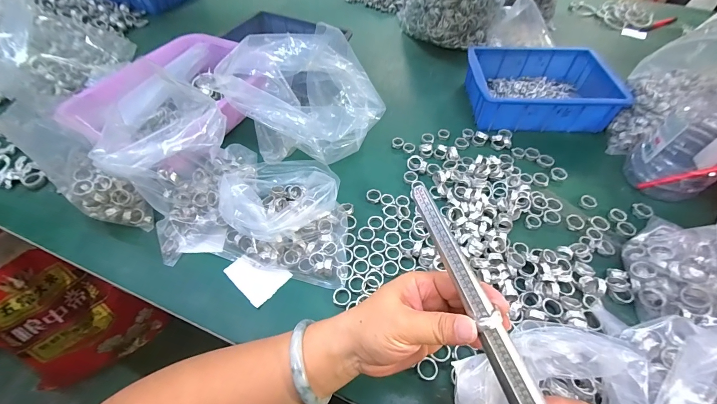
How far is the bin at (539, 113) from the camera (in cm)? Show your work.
Edges: (465, 89), (629, 90)
True size ≈ 30.8 cm
Size in the image = √((629 − 465)² + (90 − 89)²) = 164 px
Focal length ≈ 310 px
Depth = focal length × true size / size in the image = 310 × 30.8 / 164 = 58.2 cm
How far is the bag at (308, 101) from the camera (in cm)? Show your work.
Edges: (249, 35), (342, 159)
True size ≈ 24.8 cm
Size in the image = √((342 − 249)² + (159 − 35)²) = 155 px
Depth = focal length × true size / size in the image = 310 × 24.8 / 155 = 49.6 cm
